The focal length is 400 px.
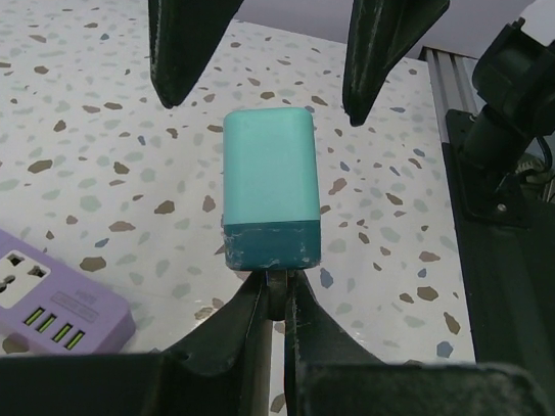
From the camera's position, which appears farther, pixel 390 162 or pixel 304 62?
pixel 304 62

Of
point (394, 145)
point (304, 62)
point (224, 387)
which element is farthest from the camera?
point (304, 62)

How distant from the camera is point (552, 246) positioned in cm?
38.1

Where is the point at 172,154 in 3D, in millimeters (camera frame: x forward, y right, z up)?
(415, -107, 54)

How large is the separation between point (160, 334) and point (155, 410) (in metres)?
0.276

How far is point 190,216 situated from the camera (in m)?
0.363

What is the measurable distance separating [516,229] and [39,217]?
1.467ft

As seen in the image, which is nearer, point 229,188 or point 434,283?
point 229,188

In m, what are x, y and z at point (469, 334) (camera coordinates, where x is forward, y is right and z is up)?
(0.311, 0.155, -0.102)

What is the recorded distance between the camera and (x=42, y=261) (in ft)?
0.917

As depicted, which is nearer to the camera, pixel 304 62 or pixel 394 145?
pixel 394 145

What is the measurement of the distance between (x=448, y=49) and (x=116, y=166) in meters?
0.565

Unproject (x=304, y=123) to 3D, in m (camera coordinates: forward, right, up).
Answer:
(0.109, 0.007, 0.023)

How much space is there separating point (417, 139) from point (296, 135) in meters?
0.419

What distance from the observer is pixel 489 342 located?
0.993 ft

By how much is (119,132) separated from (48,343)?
0.247 metres

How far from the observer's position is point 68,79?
0.483 metres

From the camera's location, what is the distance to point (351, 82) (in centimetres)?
10.6

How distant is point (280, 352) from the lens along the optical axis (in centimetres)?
7.3

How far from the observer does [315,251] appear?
0.352ft

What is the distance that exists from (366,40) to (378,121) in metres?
0.417

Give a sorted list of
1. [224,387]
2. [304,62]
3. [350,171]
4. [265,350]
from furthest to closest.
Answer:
[304,62]
[350,171]
[265,350]
[224,387]

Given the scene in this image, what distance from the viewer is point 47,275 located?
27.3 centimetres
